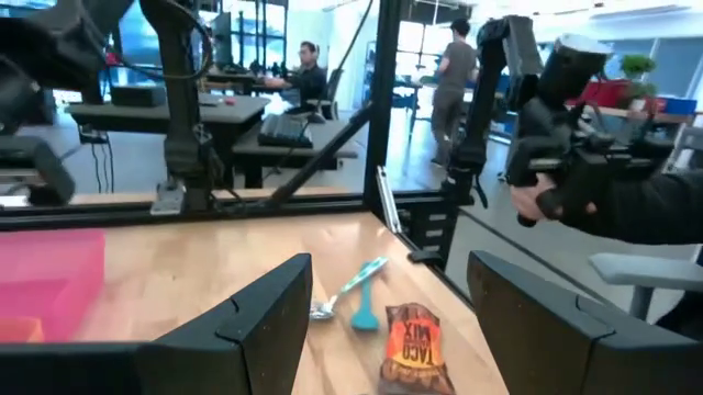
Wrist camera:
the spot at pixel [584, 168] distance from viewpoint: 14in
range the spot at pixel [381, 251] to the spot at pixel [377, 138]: 10in
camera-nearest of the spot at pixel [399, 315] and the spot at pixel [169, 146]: The spot at pixel [399, 315]
